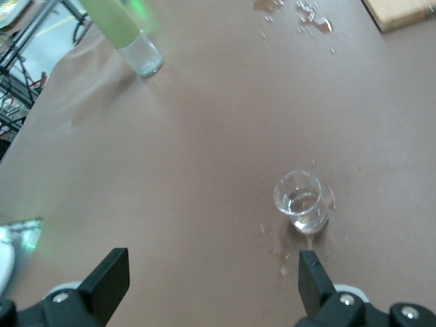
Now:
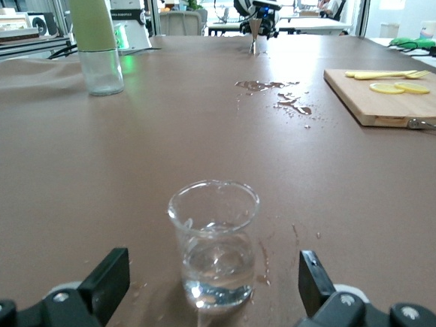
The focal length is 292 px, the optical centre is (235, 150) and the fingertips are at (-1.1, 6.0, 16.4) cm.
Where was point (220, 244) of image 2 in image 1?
[304, 196]
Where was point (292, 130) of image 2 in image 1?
[321, 62]
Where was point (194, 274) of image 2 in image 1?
[297, 220]
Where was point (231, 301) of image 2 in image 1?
[320, 226]
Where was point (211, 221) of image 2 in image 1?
[296, 187]
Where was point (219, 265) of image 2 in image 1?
[306, 207]
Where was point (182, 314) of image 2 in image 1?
[298, 237]
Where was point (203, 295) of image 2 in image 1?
[305, 227]
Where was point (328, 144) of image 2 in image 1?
[355, 70]
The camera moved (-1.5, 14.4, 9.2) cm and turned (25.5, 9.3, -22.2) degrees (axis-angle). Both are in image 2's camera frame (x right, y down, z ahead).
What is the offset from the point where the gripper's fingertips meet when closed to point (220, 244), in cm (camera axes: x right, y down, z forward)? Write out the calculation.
In image 1: (304, 196)
Lens distortion: small
Corrected for the turn = (304, 196) rotated by (-25.5, -9.3, 22.2) degrees = (210, 364)
Parallax in y = 364 - 244 = 120 px
Pixels from centre = 364 - 150 = 214 px
Depth = (focal length * move down - pixels from centre * move ahead) / parallax = (292 * 14.4 - 214 * 9.2) / 120 = (4204.8 - 1968.8) / 120 = 2236 / 120 = 18.6 cm
Right of the camera = (x - centre x) * depth / focal length = (220 - 235) * 18.6 / 292 = -1.0 cm
Down from the camera = (y - centre y) * depth / focal length = (244 - 150) * 18.6 / 292 = 6.0 cm
From the fingertips = (right, down, depth) - fingertips = (-1.0, 6.0, 18.6) - (-1.1, 6.0, 16.4) = (0.1, 0.0, 2.2) cm
Between the fingers? no
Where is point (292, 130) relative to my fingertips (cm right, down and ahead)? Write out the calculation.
In image 1: (321, 62)
Lens distortion: small
Corrected for the turn = (321, 62) rotated by (-25.5, -9.3, 22.2) degrees = (272, 221)
Parallax in y = 221 - 130 = 91 px
Pixels from centre = 221 - 150 = 71 px
Depth = (focal length * move down - pixels from centre * move ahead) / parallax = (292 * 14.4 - 71 * 9.2) / 91 = (4204.8 - 653.2) / 91 = 3551.6 / 91 = 39.0 cm
Right of the camera = (x - centre x) * depth / focal length = (292 - 235) * 39.0 / 292 = 7.6 cm
Down from the camera = (y - centre y) * depth / focal length = (130 - 150) * 39.0 / 292 = -2.7 cm
From the fingertips = (right, down, depth) - fingertips = (7.6, -2.7, 39.0) - (-1.1, 6.0, 16.4) = (8.7, -8.7, 22.6) cm
Between the fingers? no
